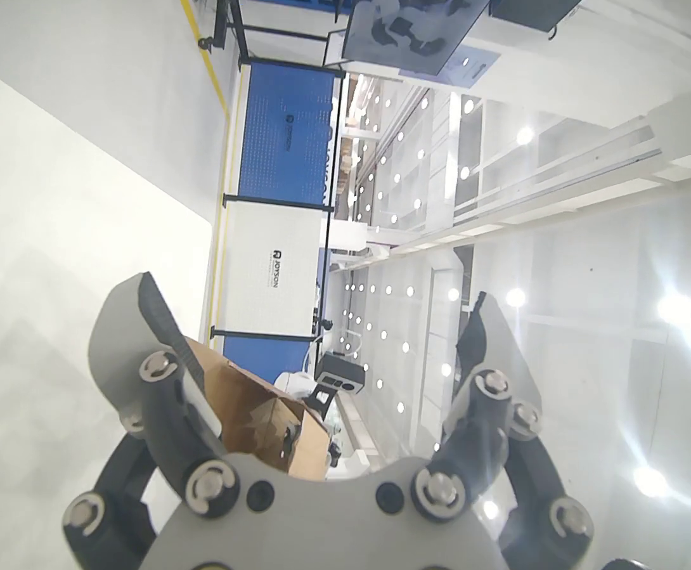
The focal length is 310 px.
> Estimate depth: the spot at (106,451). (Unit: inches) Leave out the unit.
14.9
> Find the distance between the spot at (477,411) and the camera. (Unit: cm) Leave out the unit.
7.5
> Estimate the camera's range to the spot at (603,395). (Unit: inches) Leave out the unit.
148.9
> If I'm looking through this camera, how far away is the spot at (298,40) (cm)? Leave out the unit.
284.4
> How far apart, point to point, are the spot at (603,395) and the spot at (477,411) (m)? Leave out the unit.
5.066
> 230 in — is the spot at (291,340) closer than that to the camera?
yes
